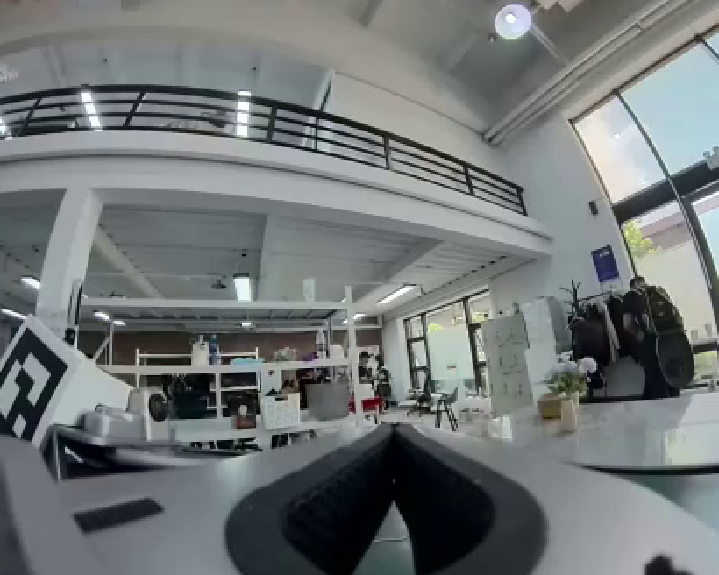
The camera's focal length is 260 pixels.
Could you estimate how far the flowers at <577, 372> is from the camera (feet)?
2.5 ft.
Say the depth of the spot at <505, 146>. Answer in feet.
14.2 ft.
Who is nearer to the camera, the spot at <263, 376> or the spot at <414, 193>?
The spot at <414, 193>.
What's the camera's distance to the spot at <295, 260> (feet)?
12.6 ft.
